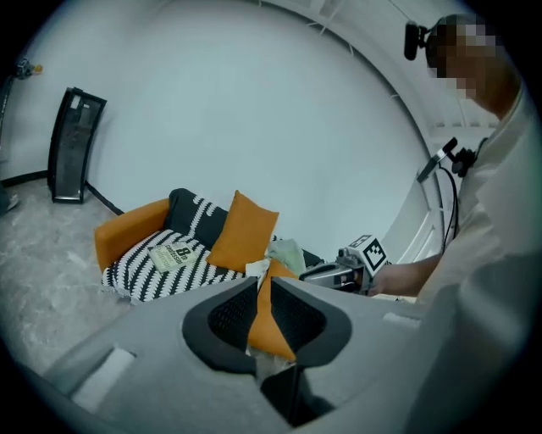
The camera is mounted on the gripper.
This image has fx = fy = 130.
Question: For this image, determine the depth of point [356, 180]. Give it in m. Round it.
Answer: Approximately 0.98 m

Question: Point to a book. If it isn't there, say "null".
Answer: [173, 256]

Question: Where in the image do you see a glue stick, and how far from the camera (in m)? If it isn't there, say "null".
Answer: null

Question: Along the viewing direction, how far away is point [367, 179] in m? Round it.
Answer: Approximately 0.99 m

